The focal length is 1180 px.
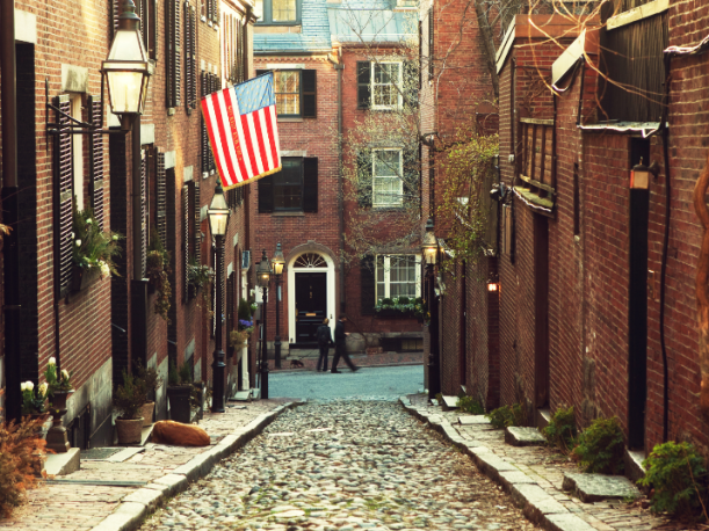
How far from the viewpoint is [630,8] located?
10.1 meters

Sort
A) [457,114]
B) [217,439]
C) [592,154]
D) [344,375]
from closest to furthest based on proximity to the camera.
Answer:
1. [592,154]
2. [217,439]
3. [457,114]
4. [344,375]

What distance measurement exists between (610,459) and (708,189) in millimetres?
3006

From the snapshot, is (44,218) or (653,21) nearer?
(653,21)

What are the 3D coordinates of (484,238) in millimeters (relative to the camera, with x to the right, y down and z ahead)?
(2219, -466, 20146)

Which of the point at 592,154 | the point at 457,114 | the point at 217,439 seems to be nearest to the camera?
the point at 592,154

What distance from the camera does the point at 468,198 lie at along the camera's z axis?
21457 mm

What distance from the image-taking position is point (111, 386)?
15051mm

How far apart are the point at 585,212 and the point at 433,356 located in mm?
15039

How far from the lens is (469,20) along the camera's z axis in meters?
25.6

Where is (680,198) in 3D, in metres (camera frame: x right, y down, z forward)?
(2.19, -0.45, 7.92)

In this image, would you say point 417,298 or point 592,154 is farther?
point 417,298

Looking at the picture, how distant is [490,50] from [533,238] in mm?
10178

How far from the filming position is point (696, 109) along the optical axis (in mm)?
7559

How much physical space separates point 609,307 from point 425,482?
2517 millimetres

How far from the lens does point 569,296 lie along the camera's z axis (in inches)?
487

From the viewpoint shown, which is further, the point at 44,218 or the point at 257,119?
the point at 257,119

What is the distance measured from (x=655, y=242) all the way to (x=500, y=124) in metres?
9.76

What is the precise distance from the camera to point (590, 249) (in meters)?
11.1

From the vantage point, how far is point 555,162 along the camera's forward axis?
43.7 feet

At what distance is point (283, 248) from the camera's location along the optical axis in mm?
40947

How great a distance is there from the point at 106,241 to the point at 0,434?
492 cm

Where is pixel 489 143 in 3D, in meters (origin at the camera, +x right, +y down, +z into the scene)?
(2.34, -2.13, 20.55)
